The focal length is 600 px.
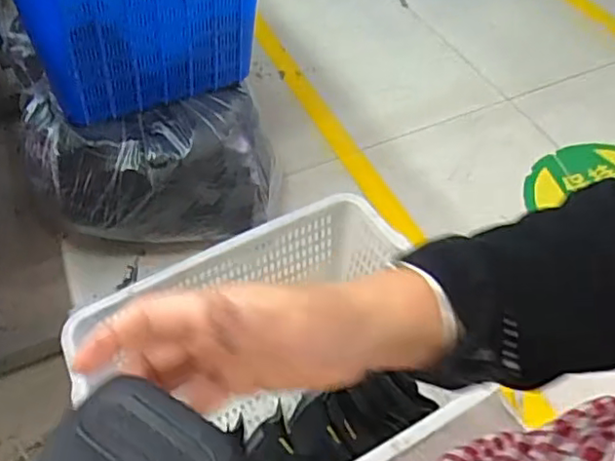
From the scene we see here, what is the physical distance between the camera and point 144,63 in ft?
3.59

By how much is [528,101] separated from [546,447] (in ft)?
4.49

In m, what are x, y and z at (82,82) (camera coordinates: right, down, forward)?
(-0.429, -0.282, 1.070)

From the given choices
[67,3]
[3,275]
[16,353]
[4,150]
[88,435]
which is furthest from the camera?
[4,150]

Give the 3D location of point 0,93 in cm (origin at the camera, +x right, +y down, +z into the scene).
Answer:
(-89.3, -39.8, 160.6)

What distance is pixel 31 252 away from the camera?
1308mm

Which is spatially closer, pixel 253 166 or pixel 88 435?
pixel 88 435

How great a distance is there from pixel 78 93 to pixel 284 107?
2.148ft

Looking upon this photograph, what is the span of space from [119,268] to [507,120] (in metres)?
1.05

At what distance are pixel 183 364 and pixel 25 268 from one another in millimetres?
1099

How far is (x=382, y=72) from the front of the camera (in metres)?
1.70

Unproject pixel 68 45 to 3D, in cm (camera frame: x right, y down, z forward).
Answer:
(-42.5, -32.9, 98.9)

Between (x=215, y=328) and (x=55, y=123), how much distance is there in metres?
0.93

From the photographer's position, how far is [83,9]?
0.93 m

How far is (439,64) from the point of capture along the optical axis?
1778mm

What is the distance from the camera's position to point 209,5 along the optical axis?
106.4cm

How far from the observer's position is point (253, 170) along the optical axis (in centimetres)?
123.6

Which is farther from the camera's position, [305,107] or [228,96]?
[305,107]

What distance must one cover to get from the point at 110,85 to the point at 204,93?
0.20 m

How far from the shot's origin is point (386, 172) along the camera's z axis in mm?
1498

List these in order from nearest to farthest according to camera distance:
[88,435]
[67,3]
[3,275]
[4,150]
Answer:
[88,435]
[67,3]
[3,275]
[4,150]

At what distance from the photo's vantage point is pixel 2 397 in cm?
112.2

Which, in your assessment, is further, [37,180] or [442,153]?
[442,153]
